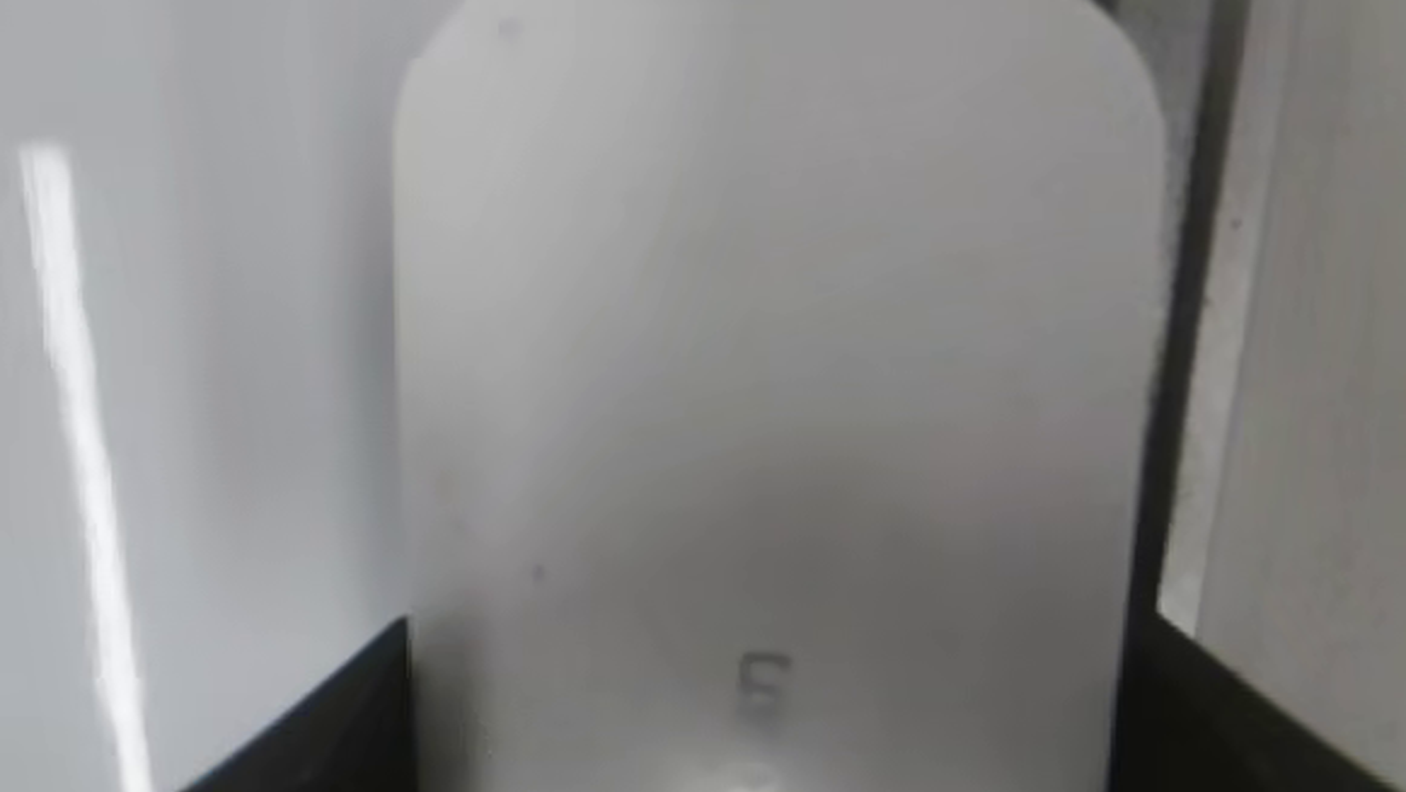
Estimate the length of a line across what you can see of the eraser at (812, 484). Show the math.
Physical size ~ 5.9 cm
Edges: (402, 484), (1136, 484)
Size in pixels = 1136 - 402 = 734 px
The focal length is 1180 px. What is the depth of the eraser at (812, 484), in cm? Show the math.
Distance from the camera = focal length * physical size / size in pixels = 1180 * 5.9 / 734 = 9.5 cm
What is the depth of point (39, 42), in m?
0.130
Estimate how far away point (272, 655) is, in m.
0.151
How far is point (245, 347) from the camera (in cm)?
13.9
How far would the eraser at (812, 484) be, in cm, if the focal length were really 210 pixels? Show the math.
Distance from the camera = focal length * physical size / size in pixels = 210 * 5.9 / 734 = 1.7 cm
